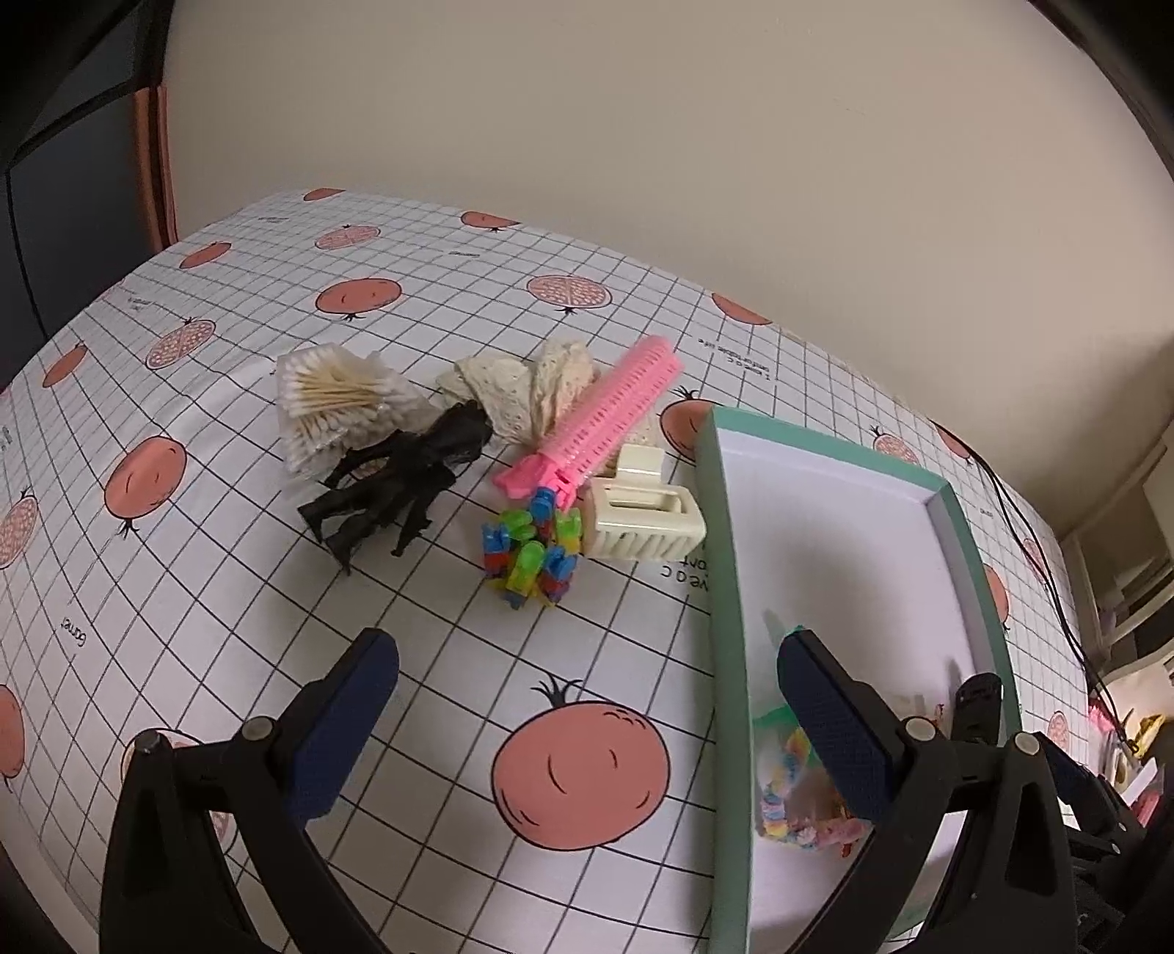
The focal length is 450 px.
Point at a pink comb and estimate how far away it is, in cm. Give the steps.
Location: (609, 409)
Endpoints: (575, 405), (615, 448)
Size in the image = √((615 − 575)² + (448 − 405)²) = 59 px
Actual size ≈ 2.6 cm
Distance = focal length × actual size ÷ size in the image = 450 × 2.6 ÷ 59 = 19.8 cm
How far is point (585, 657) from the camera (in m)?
0.181
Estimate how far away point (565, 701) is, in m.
0.168
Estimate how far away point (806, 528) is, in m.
0.246
